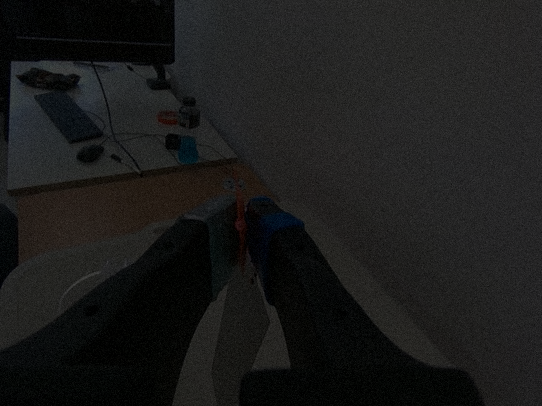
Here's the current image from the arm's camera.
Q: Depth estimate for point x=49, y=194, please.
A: around 91cm
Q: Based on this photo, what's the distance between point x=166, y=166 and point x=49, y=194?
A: around 34cm
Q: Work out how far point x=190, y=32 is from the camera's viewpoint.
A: around 142cm
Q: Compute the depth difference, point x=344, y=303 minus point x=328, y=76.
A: around -72cm
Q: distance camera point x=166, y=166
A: around 109cm
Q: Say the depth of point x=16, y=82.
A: around 138cm
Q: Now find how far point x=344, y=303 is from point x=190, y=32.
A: around 160cm
